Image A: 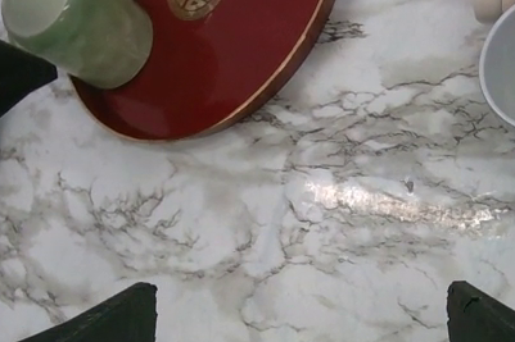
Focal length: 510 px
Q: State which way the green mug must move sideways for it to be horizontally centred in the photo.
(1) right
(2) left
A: 1
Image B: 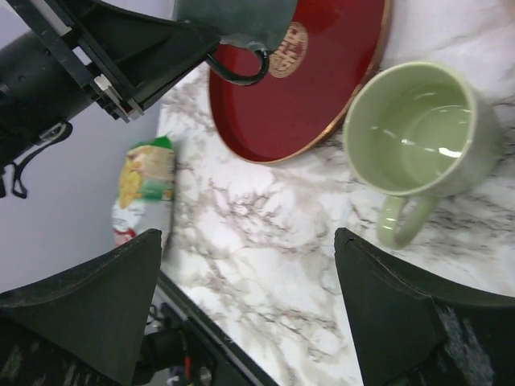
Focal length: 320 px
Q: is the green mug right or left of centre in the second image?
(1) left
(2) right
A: 2
